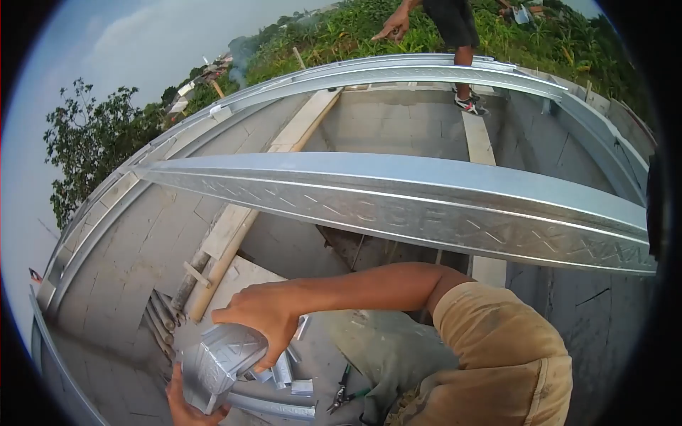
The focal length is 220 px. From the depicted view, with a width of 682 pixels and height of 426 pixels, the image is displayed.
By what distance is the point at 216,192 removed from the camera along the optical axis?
1.059 feet

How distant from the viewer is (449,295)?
23.5 cm

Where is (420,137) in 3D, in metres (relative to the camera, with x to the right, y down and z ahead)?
(0.854, -0.660, 1.894)

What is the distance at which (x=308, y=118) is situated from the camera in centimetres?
157.4

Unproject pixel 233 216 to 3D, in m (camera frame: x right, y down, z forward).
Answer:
(-0.571, 0.059, 1.193)

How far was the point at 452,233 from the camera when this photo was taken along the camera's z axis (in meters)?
0.15

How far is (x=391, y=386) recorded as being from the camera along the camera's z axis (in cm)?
31.2

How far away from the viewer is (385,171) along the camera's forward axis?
0.15 m

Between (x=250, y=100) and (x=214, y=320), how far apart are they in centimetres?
146.0

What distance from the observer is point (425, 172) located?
142mm

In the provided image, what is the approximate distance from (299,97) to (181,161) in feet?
5.94

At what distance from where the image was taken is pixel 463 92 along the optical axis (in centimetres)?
106.3

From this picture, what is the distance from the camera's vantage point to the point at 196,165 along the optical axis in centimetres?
30.9

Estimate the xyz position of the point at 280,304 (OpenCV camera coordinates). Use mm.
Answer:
(-64, 123, 251)
